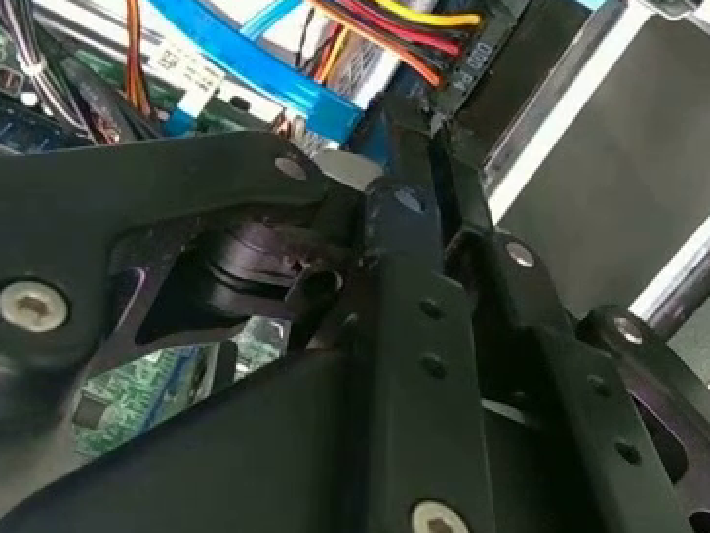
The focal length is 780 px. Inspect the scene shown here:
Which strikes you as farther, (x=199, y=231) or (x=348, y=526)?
(x=199, y=231)

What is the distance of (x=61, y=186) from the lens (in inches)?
3.30

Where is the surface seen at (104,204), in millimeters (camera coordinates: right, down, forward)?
(-28, -7, 85)

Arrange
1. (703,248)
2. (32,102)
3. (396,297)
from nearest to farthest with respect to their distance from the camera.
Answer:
1. (396,297)
2. (703,248)
3. (32,102)

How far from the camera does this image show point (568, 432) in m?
0.09

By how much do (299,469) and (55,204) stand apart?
38mm

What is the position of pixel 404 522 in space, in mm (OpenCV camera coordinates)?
(4, 20, 63)

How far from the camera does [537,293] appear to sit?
11.8 cm

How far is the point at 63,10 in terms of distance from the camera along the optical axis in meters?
0.30

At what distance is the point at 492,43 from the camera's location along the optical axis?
0.15m

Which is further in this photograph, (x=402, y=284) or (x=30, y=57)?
(x=30, y=57)

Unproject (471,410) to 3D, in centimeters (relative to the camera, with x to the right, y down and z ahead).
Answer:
(1.2, 1.4, 7.8)

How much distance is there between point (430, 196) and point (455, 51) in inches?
1.86

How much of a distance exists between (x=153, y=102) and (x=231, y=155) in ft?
0.59

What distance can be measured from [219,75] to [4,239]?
0.661 feet

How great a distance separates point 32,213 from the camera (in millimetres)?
78

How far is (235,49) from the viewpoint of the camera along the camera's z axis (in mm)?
150

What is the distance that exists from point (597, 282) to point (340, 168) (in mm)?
122

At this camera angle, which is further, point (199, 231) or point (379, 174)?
point (379, 174)

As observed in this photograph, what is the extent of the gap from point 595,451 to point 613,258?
148 millimetres

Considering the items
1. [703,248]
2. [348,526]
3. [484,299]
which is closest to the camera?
[348,526]

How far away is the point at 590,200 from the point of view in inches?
10.13

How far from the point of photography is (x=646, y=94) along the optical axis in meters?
0.25
